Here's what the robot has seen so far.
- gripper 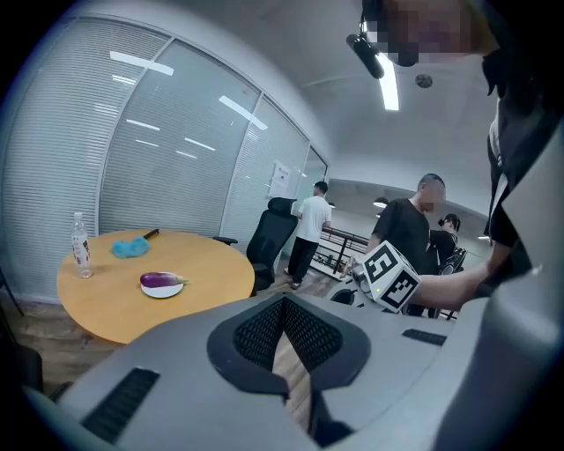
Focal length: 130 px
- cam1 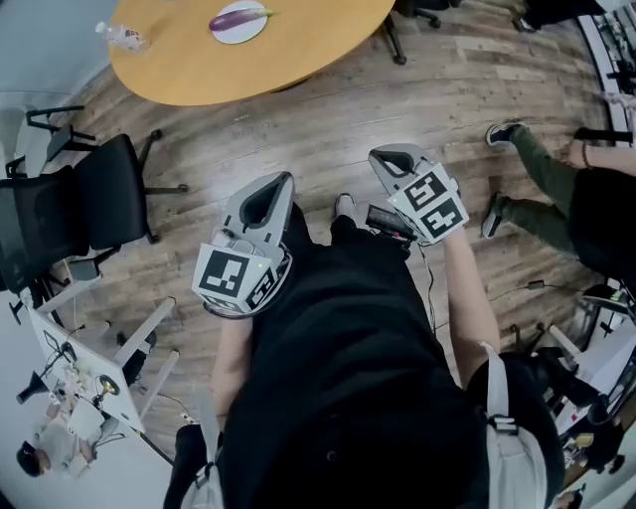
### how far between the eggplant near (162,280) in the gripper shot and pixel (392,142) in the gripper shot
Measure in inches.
about 151.5 inches

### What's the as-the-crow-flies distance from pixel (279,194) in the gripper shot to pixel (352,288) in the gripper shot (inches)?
about 66.6 inches

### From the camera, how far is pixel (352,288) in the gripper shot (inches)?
about 8.9 inches

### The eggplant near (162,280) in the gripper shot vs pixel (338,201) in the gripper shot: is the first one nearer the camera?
yes

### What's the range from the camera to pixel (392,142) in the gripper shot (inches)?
about 82.5 inches

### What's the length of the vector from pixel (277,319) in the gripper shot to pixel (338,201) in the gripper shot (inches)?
about 163.0 inches

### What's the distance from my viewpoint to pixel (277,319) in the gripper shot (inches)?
about 3.7 inches

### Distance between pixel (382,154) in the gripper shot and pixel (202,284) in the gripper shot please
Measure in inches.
about 137.5 inches

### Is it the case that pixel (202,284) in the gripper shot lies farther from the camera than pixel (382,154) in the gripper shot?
no

